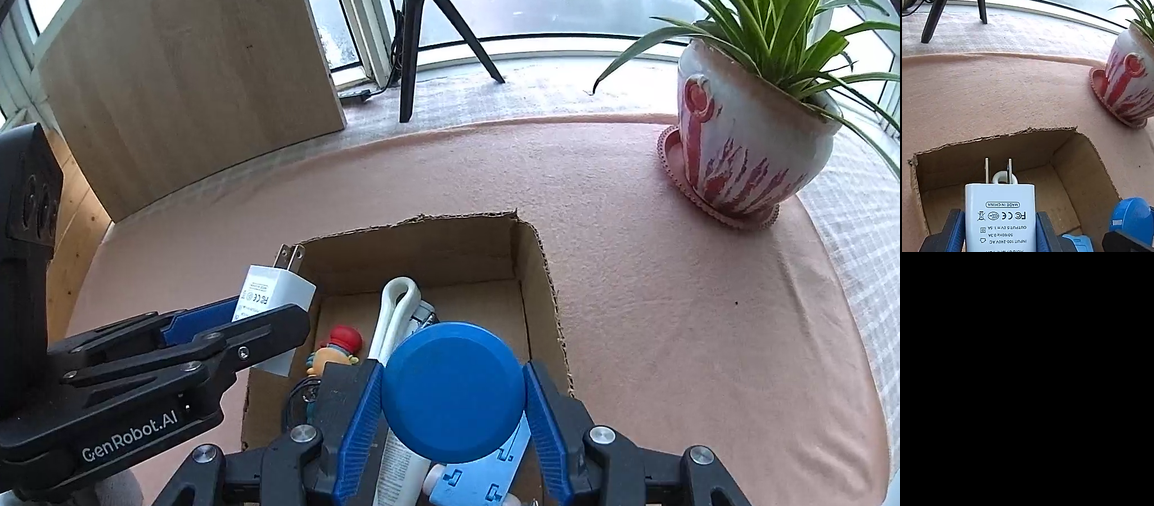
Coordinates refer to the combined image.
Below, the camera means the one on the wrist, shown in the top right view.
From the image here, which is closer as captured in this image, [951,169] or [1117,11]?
[951,169]

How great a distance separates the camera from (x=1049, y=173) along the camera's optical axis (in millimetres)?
266

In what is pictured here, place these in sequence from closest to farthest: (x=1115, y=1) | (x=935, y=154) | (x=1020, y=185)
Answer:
(x=1020, y=185)
(x=935, y=154)
(x=1115, y=1)

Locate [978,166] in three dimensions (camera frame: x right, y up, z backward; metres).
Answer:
(-0.044, -0.037, -0.206)

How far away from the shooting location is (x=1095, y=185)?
229 millimetres

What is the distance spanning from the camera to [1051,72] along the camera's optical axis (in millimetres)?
403

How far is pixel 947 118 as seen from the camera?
25.7 centimetres

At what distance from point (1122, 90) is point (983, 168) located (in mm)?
279

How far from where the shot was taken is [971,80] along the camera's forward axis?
1.010 feet

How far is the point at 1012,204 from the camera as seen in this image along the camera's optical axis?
0.104 m

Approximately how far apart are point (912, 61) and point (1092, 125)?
0.923 feet

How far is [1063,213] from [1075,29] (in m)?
0.516

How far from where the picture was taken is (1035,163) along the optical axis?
0.839 feet

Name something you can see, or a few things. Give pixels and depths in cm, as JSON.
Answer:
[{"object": "open cardboard box", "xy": [1089, 157], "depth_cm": 23.4}]

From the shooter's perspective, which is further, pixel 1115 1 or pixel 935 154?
pixel 1115 1

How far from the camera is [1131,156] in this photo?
367 mm

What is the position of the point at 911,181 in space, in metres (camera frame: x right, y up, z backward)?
(-0.078, -0.037, -0.143)

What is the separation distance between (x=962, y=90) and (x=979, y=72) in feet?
0.159
